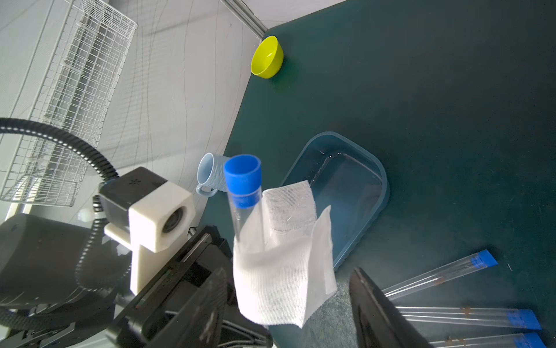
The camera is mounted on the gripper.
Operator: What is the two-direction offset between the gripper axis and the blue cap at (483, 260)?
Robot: 9.1 in right, 4.0 in down
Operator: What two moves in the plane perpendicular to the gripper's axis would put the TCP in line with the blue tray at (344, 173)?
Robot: 4.4 in right, 3.2 in down
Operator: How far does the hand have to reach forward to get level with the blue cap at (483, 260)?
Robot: 3.9 in
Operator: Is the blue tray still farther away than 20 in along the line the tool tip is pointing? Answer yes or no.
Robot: No
